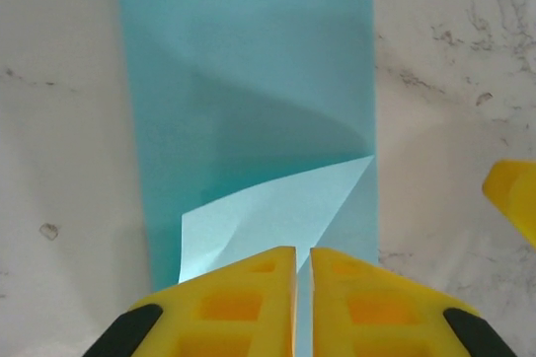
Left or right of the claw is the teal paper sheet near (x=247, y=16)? Left.
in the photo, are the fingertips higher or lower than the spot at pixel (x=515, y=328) Higher.
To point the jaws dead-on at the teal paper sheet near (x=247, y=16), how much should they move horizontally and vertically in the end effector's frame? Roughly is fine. 0.02 meters left, 0.05 meters up.
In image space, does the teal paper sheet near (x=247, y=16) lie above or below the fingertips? Above.
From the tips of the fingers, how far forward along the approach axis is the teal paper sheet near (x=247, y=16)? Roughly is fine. 0.07 meters.
